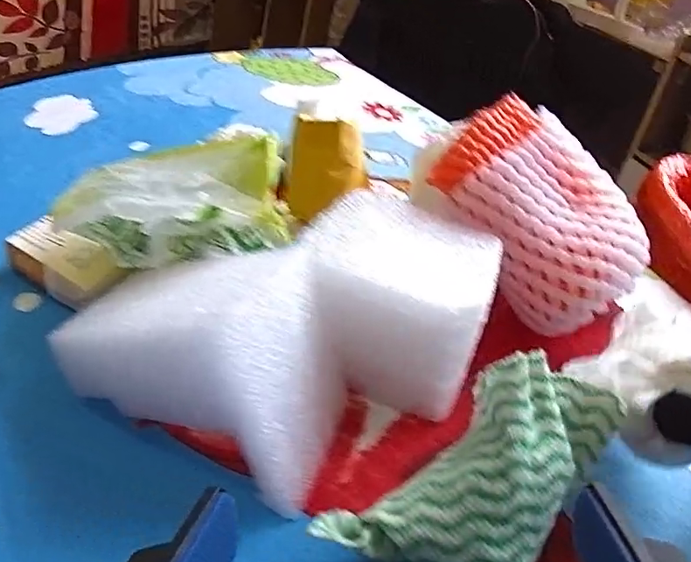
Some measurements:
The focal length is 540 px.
closer: point [298, 140] or point [455, 14] = point [298, 140]
straight-line distance point [193, 463] to point [298, 140] = 17 centimetres
camera range to point [94, 184] = 19 centimetres
sensor-to-point [626, 160] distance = 86 centimetres
closest between point [193, 463] and point [506, 18] = point [193, 463]
point [337, 481] z-depth = 17 centimetres
Euclidean point [506, 18]–point [94, 184] = 86 centimetres
